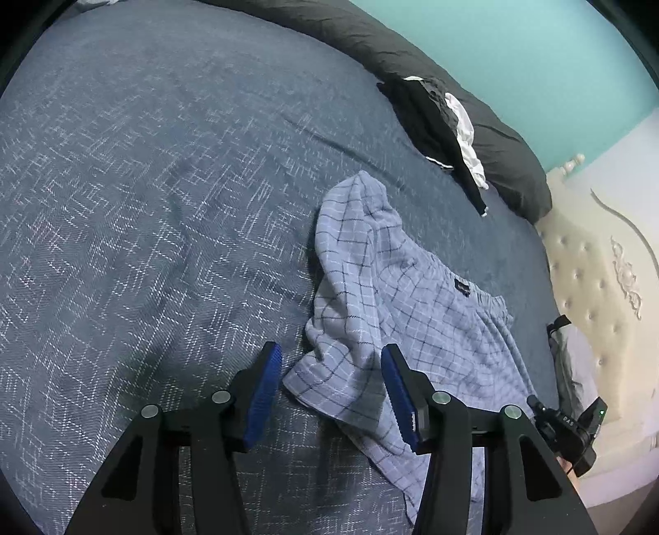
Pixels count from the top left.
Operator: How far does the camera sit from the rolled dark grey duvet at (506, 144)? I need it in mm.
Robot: 711 mm
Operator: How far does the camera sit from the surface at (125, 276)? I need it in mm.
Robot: 100 mm
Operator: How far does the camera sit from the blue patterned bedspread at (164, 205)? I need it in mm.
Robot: 125 mm
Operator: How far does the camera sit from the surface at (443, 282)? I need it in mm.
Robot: 246 mm
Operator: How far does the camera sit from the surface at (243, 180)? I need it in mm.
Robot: 166 mm
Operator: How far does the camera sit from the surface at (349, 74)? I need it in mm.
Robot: 461 mm
